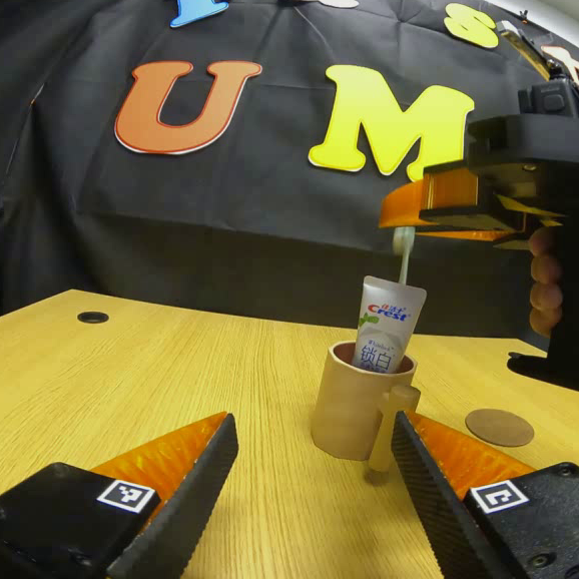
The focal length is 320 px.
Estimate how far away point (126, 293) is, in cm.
54.2
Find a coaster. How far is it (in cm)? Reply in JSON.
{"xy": [499, 427], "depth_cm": 29.0}
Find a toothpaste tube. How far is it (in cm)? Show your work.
Position in the image: (388, 325)
Edge pixels: (360, 321), (412, 333)
Size in the image = √((412 − 360)² + (333 − 321)²) = 53 px
Physical size ≈ 3.7 cm
Depth = focal length × physical size ÷ size in the image = 320 × 3.7 ÷ 53 = 22.3 cm
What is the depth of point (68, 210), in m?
0.471
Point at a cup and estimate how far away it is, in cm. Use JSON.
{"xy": [353, 413], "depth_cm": 22.1}
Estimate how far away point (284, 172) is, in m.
0.545
